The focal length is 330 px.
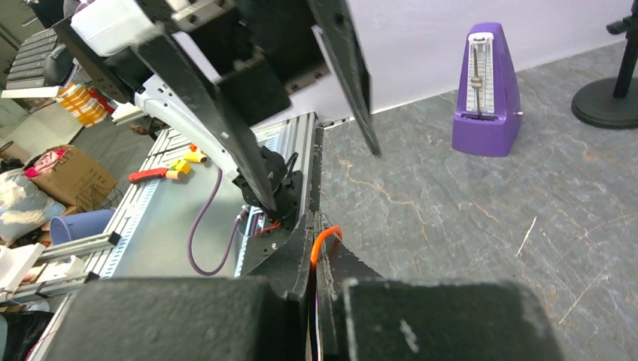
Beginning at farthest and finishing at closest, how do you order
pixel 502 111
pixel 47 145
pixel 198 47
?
pixel 47 145 > pixel 502 111 > pixel 198 47

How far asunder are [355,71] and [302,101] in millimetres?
657

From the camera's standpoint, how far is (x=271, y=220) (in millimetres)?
628

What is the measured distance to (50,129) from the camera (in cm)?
431.3

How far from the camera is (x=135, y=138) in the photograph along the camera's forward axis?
3.31 m

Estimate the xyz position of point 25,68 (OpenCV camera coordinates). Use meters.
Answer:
(-0.672, -0.258, 0.741)

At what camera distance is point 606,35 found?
26.08 inches

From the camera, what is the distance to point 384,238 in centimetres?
52.6

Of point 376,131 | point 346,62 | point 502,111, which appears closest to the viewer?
point 346,62

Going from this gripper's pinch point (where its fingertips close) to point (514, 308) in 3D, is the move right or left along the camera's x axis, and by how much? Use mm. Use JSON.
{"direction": "right", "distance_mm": 21}

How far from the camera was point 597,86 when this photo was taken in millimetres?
540

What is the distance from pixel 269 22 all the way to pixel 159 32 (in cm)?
6.3

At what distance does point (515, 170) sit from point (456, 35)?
335 mm

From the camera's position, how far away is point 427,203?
537mm

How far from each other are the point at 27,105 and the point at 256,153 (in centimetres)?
698.5

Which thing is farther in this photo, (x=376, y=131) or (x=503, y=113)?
(x=376, y=131)

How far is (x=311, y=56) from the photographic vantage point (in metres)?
0.23

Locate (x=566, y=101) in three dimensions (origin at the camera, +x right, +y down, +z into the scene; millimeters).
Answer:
(436, -139, 564)

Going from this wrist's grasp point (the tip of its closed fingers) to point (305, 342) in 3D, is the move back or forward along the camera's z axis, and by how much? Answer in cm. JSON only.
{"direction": "back", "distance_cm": 8.6}

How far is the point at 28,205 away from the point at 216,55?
9.368ft

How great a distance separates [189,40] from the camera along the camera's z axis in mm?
210

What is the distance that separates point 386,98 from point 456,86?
16.4 cm

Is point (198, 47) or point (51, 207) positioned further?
point (51, 207)

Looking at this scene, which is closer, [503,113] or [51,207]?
[503,113]

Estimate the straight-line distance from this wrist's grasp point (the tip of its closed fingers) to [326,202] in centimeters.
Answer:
47.9

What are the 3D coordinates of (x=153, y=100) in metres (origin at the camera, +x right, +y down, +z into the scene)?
(-0.239, -0.118, 0.473)

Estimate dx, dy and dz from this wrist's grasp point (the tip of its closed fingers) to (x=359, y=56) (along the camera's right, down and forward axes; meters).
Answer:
(0.028, -0.097, 0.057)
